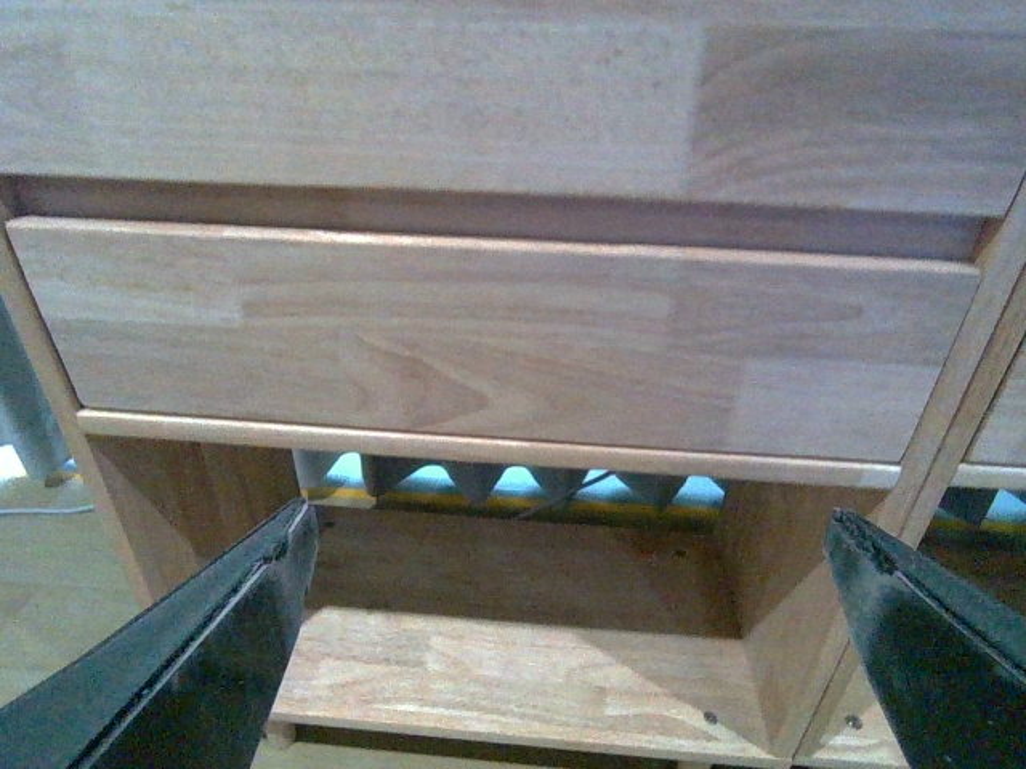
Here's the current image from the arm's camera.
Question: From end to end, how long is the drawer?
Answer: 0.541 m

